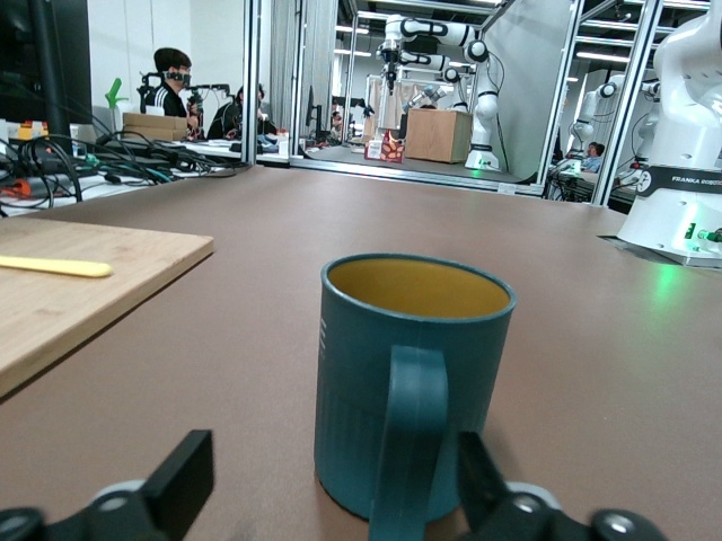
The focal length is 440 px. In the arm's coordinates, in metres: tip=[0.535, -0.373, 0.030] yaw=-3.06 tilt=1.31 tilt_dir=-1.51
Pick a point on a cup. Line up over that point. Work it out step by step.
Cup: pixel (413, 372)
Going straight down, the gripper lands at: (330, 523)
Offset right in the image ≈ 0.023 m
Offset up in the image ≈ -0.014 m, ignoring height (the point only appears above the landing spot because of the viewpoint)
Image right, in the arm's axes = (cos(yaw), sin(yaw)) = (cos(-3.06), sin(-3.06)) = (-0.997, -0.082)
Image up, in the arm's axes = (-sin(yaw), cos(yaw)) = (0.082, -0.997)
Move = offset right × image right + offset up × image up = 0.023 × (-0.997, -0.082) + (-0.014) × (0.082, -0.997) = (-0.024, 0.012) m
New position = tip + move = (0.535, -0.373) + (-0.024, 0.012) = (0.511, -0.361) m
Length of the move = √((-0.024)² + 0.012²) = 0.027 m
Already lined up (within 0.02 m)? 0.027 ≥ 0.02, so no
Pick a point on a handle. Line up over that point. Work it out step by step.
Handle: pixel (407, 440)
Going straight down, the gripper lands at: (330, 523)
Offset right in the image ≈ 0.022 m
Offset up in the image ≈ -0.025 m, ignoring height (the point only appears above the landing spot because of the viewpoint)
Image right, in the arm's axes = (cos(yaw), sin(yaw)) = (cos(-3.06), sin(-3.06)) = (-0.997, -0.082)
Image up, in the arm's axes = (-sin(yaw), cos(yaw)) = (0.082, -0.997)
Move = offset right × image right + offset up × image up = 0.022 × (-0.997, -0.082) + (-0.025) × (0.082, -0.997) = (-0.024, 0.023) m
New position = tip + move = (0.535, -0.373) + (-0.024, 0.023) = (0.511, -0.350) m
Length of the move = √((-0.024)² + 0.023²) = 0.033 m
Already lined up (within 0.02 m)? 0.033 ≥ 0.02, so no
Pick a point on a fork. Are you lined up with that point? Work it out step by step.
Fork: pixel (51, 265)
Going straight down, the gripper lands at: (330, 523)
Offset right in the image ≈ -0.246 m
Offset up in the image ≈ 0.206 m
Image right, in the arm's axes = (cos(yaw), sin(yaw)) = (cos(-3.06), sin(-3.06)) = (-0.997, -0.082)
Image up, in the arm's axes = (-sin(yaw), cos(yaw)) = (0.082, -0.997)
Move = offset right × image right + offset up × image up = -0.246 × (-0.997, -0.082) + 0.206 × (0.082, -0.997) = (0.262, -0.185) m
New position = tip + move = (0.535, -0.373) + (0.262, -0.185) = (0.797, -0.558) m
Length of the move = √(0.262² + (-0.185)²) = 0.321 m
Lined up (within 0.02 m)? 0.321 ≥ 0.02, so no
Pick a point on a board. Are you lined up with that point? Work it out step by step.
Board: pixel (67, 293)
Going straight down, the gripper lands at: (330, 523)
Offset right in the image ≈ -0.208 m
Offset up in the image ≈ 0.165 m
Image right, in the arm's axes = (cos(yaw), sin(yaw)) = (cos(-3.06), sin(-3.06)) = (-0.997, -0.082)
Image up, in the arm's axes = (-sin(yaw), cos(yaw)) = (0.082, -0.997)
Move = offset right × image right + offset up × image up = -0.208 × (-0.997, -0.082) + 0.165 × (0.082, -0.997) = (0.221, -0.147) m
New position = tip + move = (0.535, -0.373) + (0.221, -0.147) = (0.756, -0.520) m
Length of the move = √(0.221² + (-0.147)²) = 0.265 m
Lined up (within 0.02 m)? 0.265 ≥ 0.02, so no
